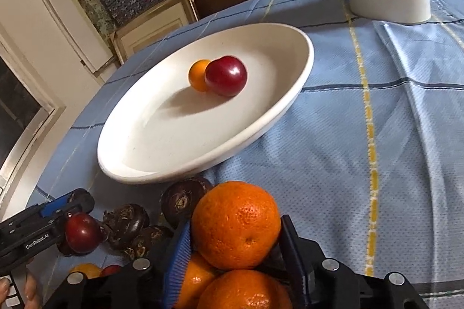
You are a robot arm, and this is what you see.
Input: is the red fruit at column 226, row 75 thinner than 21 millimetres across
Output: nope
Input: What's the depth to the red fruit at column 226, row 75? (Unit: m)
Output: 0.203 metres
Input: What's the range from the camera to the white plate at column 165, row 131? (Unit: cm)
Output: 24.1 centimetres
